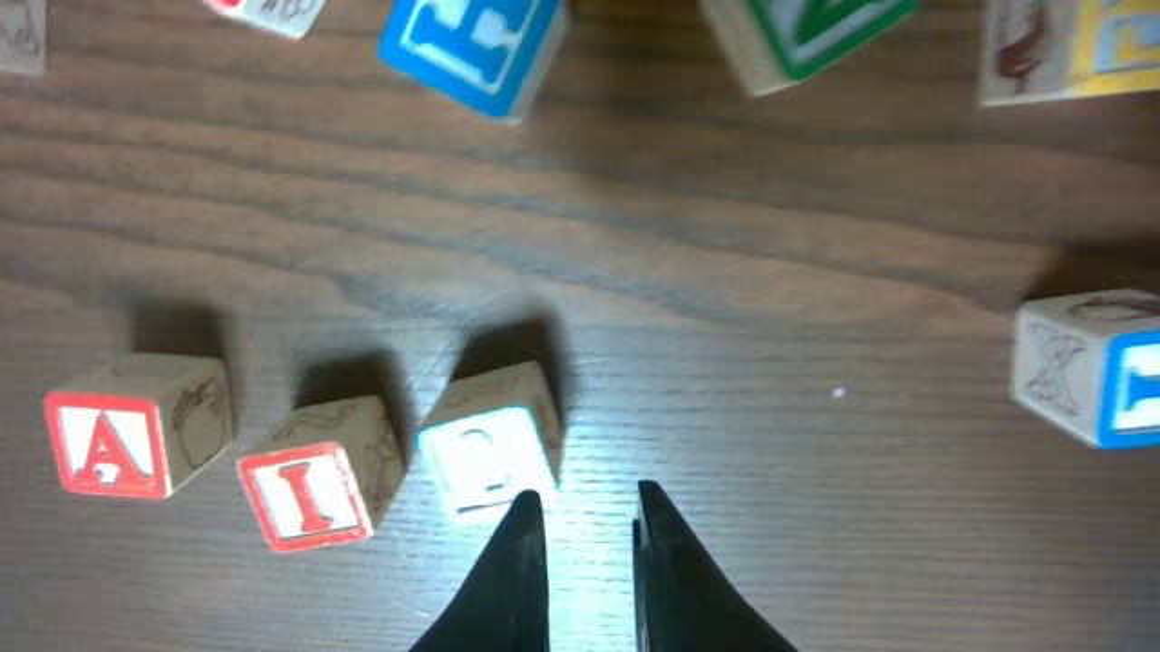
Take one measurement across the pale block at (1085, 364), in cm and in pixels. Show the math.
Physical span ≈ 3.9 cm
Opposite edges: (1085, 294), (1085, 441)
Apparent span = 441 - 294 = 147 px
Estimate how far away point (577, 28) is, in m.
0.15
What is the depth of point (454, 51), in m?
0.12
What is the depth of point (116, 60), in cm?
15.3
